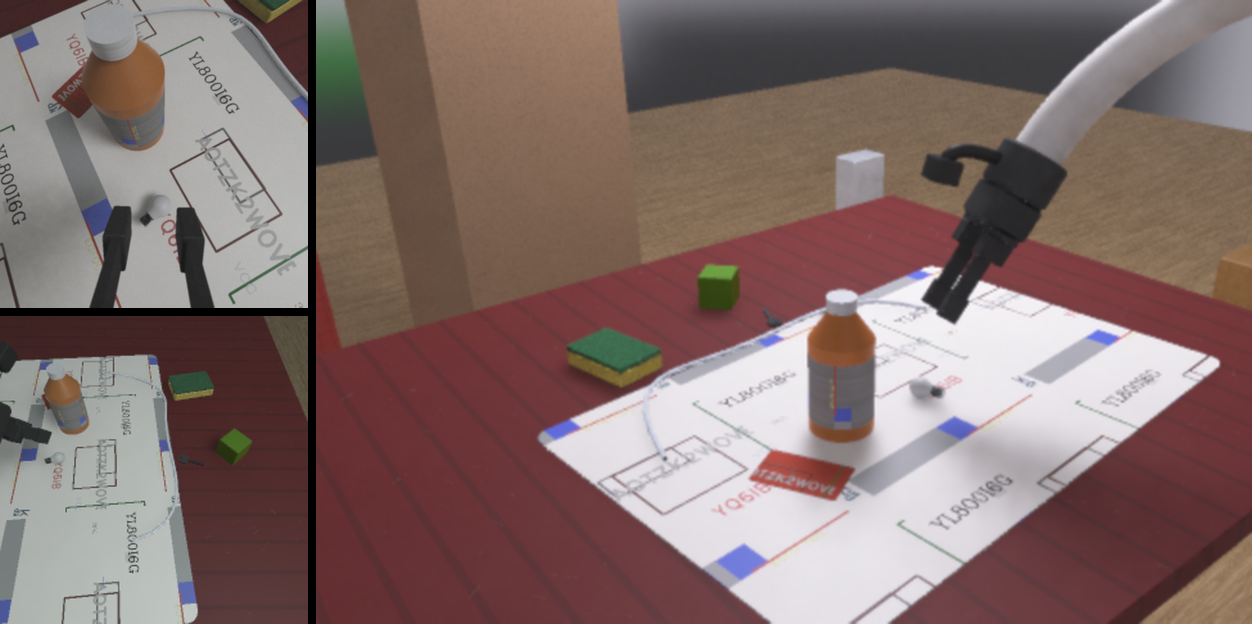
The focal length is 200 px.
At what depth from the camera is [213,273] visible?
202mm

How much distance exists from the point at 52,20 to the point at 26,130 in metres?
0.18

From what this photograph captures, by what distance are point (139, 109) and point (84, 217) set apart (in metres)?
0.14

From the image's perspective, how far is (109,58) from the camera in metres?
0.12

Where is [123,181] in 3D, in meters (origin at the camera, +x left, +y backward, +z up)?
(0.035, -0.233, -0.032)

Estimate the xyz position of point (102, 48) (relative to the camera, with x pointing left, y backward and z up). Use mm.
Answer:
(30, -117, 61)

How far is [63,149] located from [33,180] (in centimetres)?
5.0

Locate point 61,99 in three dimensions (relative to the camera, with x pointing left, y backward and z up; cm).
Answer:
(12.3, -26.8, 7.2)

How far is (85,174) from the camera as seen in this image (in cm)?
23.8

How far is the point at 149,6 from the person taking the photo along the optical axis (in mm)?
310

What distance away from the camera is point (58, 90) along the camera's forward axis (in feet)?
0.89

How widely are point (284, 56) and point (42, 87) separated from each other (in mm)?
331

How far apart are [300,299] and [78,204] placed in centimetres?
24.0

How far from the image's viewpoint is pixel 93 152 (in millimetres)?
245

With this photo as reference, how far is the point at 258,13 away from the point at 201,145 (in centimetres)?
21.6

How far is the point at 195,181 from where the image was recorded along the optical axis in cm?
23.0

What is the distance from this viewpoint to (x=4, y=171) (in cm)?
24.3

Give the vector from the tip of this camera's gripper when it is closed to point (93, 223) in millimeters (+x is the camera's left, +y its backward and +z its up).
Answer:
(66, -96, -34)

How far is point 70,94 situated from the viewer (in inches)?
10.61
